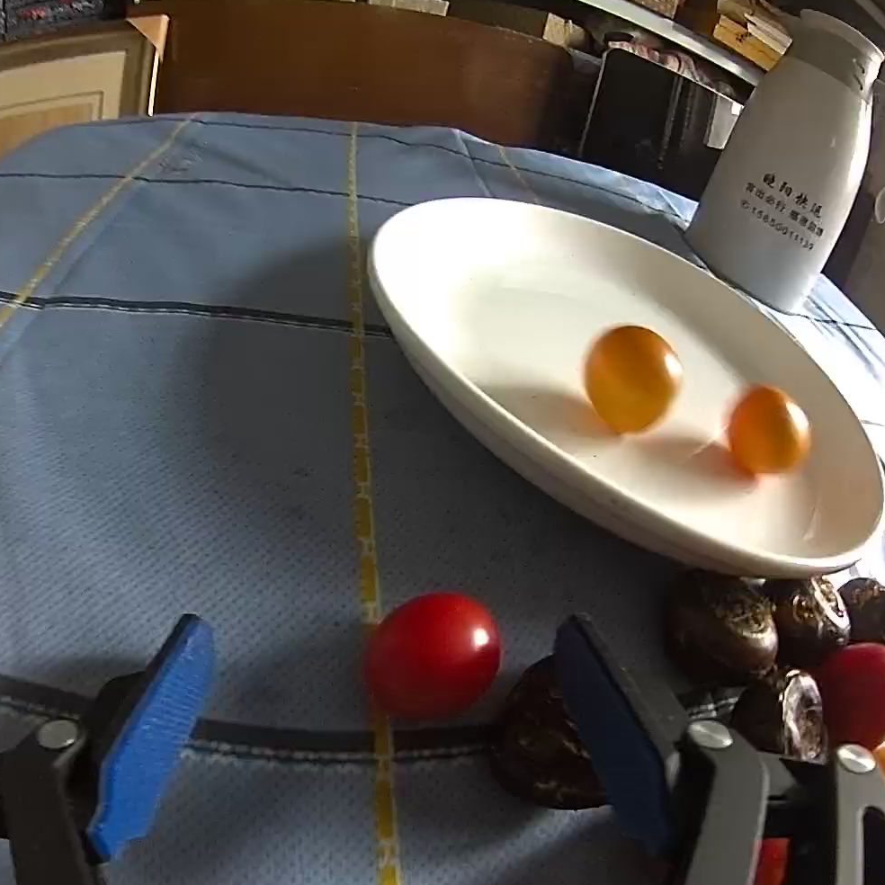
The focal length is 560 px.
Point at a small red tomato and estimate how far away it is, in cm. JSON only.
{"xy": [433, 655], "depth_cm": 11.4}
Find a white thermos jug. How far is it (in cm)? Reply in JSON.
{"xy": [787, 176], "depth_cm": 31.9}
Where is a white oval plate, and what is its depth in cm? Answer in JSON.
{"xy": [492, 294], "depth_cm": 25.1}
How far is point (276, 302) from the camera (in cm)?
22.7
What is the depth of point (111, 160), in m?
0.331
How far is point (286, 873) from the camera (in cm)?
9.4
